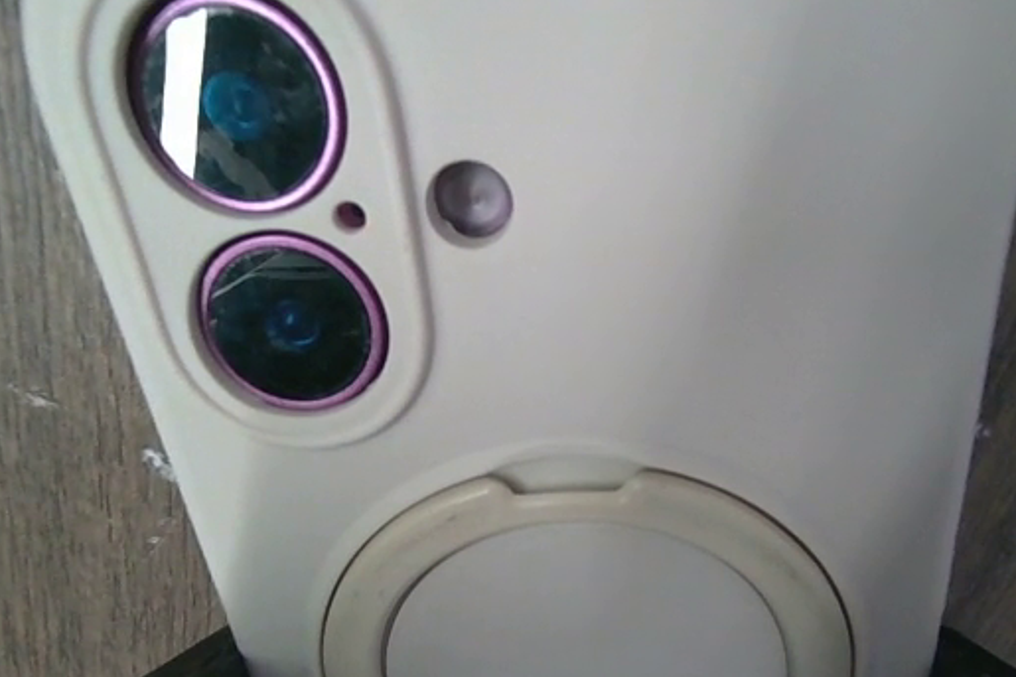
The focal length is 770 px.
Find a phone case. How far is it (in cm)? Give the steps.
Location: (642, 314)
Endpoints: (146, 392), (981, 392)
Apparent span = 981 − 146 = 835 px
Real span ≈ 7.4 cm
Distance from the camera = focal length × real span ÷ apparent span = 770 × 7.4 ÷ 835 = 6.8 cm
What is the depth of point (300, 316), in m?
0.064
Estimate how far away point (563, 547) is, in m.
0.073
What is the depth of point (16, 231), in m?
0.075
